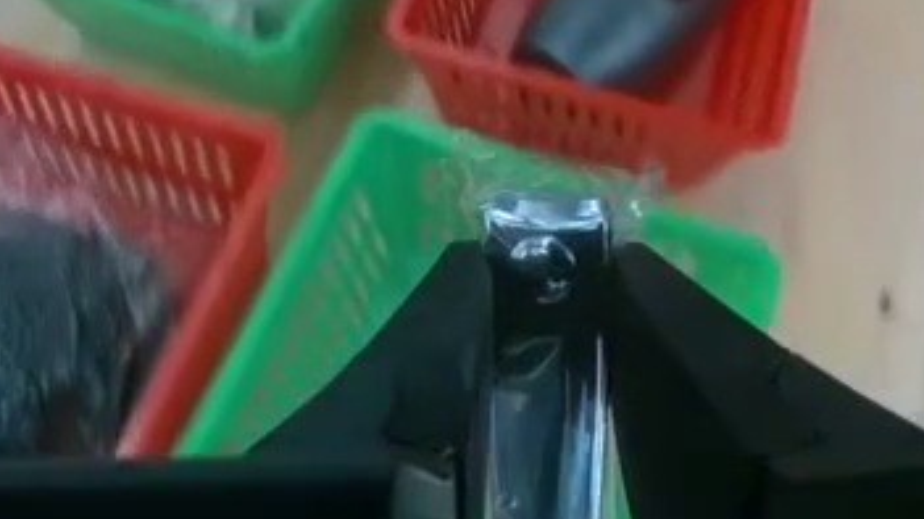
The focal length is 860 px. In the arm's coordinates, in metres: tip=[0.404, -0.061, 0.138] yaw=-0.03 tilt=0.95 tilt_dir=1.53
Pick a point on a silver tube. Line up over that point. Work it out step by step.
Silver tube: at (538, 285)
Going straight down, the gripper lands at: (558, 283)
Gap right in the picture ≈ -0.004 m
Gap up in the picture ≈ -0.006 m
Picture right, in the arm's axes = (cos(yaw), sin(yaw)) = (cos(-0.03), sin(-0.03)) = (1.000, -0.030)
Picture up, in the arm's axes = (-sin(yaw), cos(yaw)) = (0.030, 1.000)
Move = gap right × picture right + gap up × picture up = -0.004 × (1.000, -0.030) + (-0.006) × (0.030, 1.000) = (-0.004, -0.006) m
Target = tip + move = (0.404, -0.061) + (-0.004, -0.006) = (0.400, -0.067) m
Length of the move = √((-0.004)² + (-0.006)²) = 0.007 m
Lined up already (within 0.02 m)? 0.007 < 0.02, so yes
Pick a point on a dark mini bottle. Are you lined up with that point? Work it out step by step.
Dark mini bottle: at (627, 1)
Going straight down, the gripper lands at: (558, 283)
Gap right in the picture ≈ 0.037 m
Gap up in the picture ≈ 0.137 m
Picture right, in the arm's axes = (cos(yaw), sin(yaw)) = (cos(-0.03), sin(-0.03)) = (1.000, -0.030)
Picture up, in the arm's axes = (-sin(yaw), cos(yaw)) = (0.030, 1.000)
Move = gap right × picture right + gap up × picture up = 0.037 × (1.000, -0.030) + 0.137 × (0.030, 1.000) = (0.041, 0.136) m
Target = tip + move = (0.404, -0.061) + (0.041, 0.136) = (0.445, 0.075) m
Length of the move = √(0.041² + 0.136²) = 0.142 m
Lined up (within 0.02 m)? 0.142 ≥ 0.02, so no
